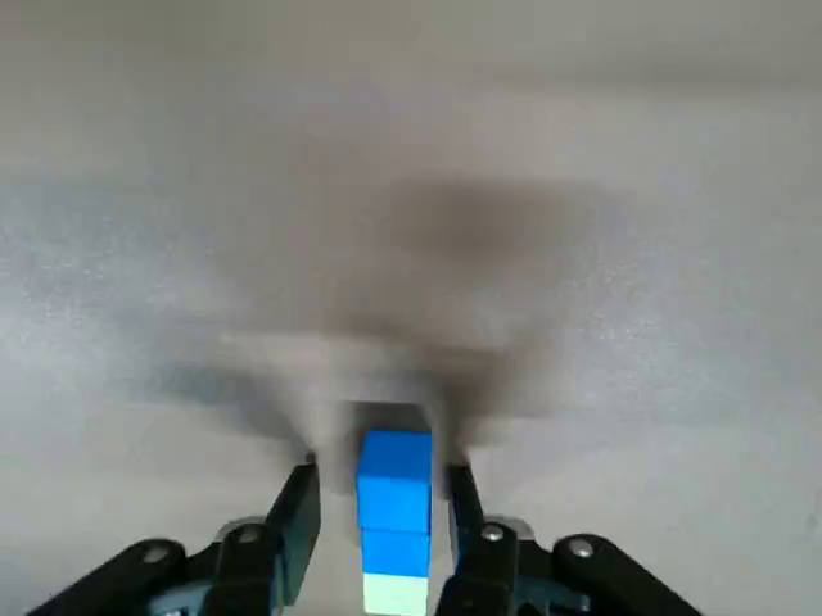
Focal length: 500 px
Query: how to center the jaws on the blue cube at pixel 394,478? left or right, up or down, how much
Result: 0.004 m to the right; 0.015 m up
Query: The blue cube at pixel 394,478 — depth?
Result: 0.128 m
